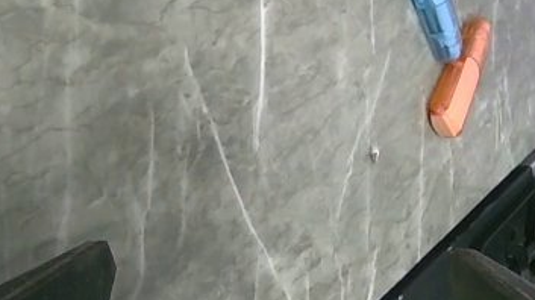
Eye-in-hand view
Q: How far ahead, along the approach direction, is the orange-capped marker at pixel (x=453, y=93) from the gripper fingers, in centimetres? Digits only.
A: 17.5
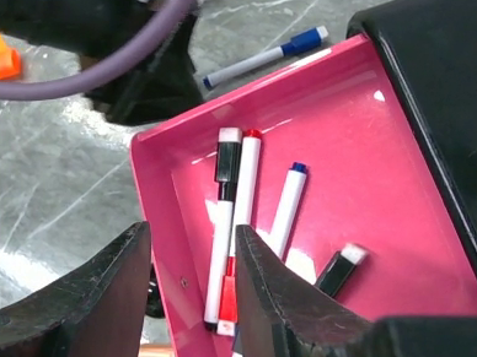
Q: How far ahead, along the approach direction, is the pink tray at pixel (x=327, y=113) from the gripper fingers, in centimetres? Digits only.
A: 11.0
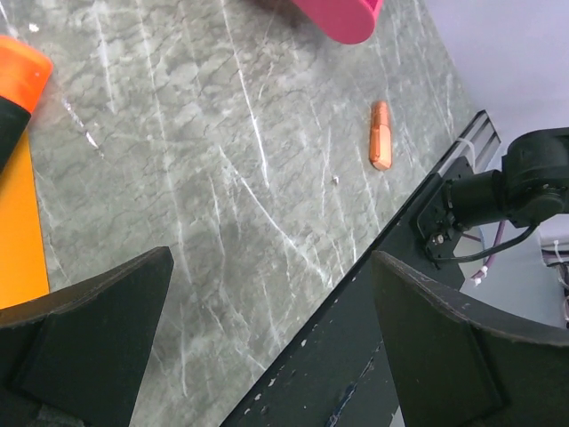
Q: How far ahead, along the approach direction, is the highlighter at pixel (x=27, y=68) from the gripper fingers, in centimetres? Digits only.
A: 8.5
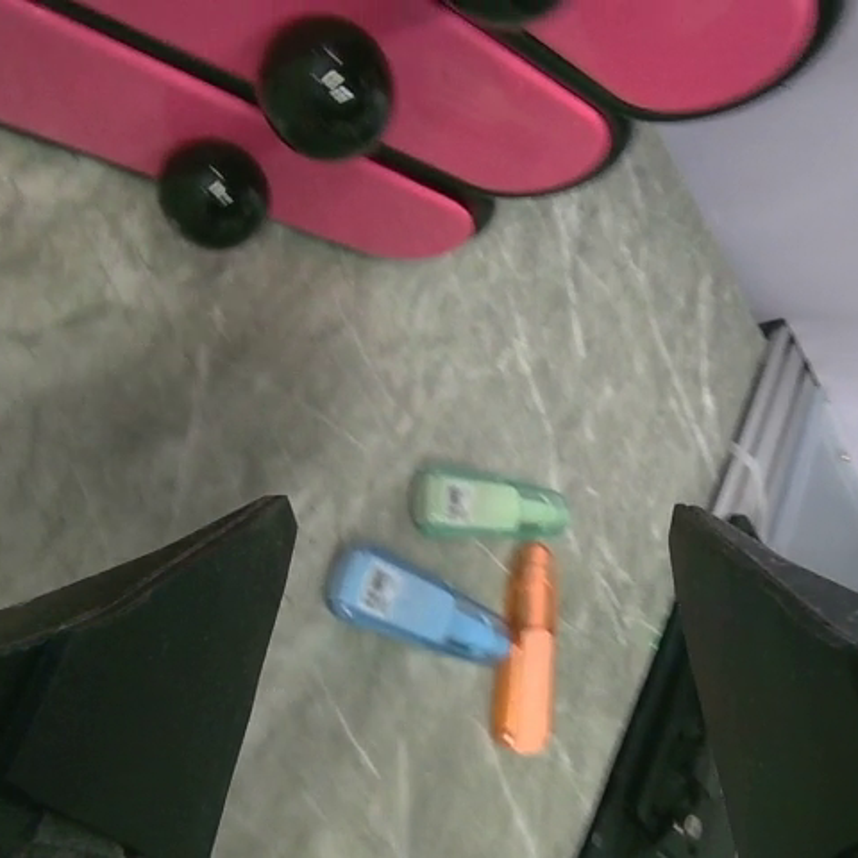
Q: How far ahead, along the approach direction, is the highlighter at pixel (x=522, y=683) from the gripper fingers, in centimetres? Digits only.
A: 2.2
